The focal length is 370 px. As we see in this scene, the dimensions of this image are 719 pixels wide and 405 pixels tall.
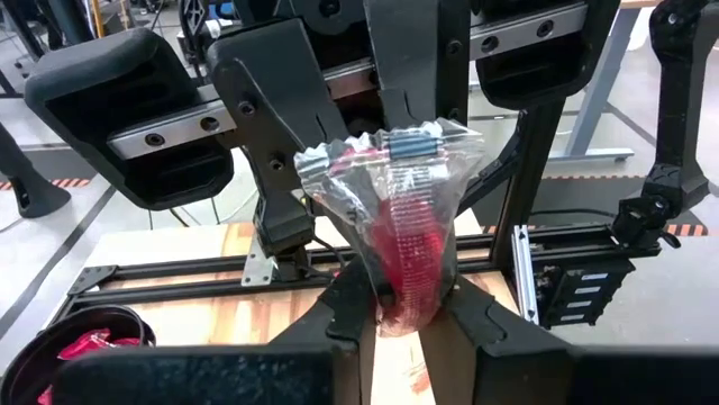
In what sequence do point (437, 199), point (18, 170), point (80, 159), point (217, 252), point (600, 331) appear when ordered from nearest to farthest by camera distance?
point (437, 199), point (217, 252), point (600, 331), point (18, 170), point (80, 159)

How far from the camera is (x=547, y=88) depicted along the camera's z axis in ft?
0.464

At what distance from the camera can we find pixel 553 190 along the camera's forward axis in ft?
7.641

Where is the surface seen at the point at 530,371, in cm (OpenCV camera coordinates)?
(2.1, 2.1, 4.6)

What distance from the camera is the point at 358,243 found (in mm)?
82

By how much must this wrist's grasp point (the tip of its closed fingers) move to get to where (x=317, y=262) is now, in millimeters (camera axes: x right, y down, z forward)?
(-92, 84, 553)

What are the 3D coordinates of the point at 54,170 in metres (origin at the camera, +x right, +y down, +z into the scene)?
(-2.204, -0.253, 2.573)

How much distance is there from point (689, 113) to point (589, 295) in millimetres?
343

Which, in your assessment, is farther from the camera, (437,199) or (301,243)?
(301,243)

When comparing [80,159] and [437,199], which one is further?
[80,159]

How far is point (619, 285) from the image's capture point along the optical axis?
665mm

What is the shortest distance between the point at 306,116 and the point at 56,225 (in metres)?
2.706

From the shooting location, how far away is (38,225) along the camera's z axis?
6.984 feet

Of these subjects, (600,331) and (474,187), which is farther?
(600,331)

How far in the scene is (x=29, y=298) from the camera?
1725mm

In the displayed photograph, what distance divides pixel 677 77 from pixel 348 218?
680 mm

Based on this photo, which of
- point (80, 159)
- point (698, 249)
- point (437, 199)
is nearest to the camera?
point (437, 199)

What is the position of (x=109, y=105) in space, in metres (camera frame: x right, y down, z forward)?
(-0.081, -0.032, 0.115)

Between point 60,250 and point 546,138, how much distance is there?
2.435 meters

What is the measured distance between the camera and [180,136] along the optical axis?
0.399 feet

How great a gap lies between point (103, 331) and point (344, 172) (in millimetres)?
560

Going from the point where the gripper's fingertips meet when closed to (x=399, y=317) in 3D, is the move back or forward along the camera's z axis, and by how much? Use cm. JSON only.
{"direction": "back", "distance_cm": 2.6}

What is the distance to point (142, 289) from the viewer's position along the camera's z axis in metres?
0.619

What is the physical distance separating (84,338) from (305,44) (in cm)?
55.7

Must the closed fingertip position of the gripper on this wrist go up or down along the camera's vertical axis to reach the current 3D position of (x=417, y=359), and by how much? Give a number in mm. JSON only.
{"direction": "down", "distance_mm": 200}

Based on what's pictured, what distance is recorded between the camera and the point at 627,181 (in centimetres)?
238.1

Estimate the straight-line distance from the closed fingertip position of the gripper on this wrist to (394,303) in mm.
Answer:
29
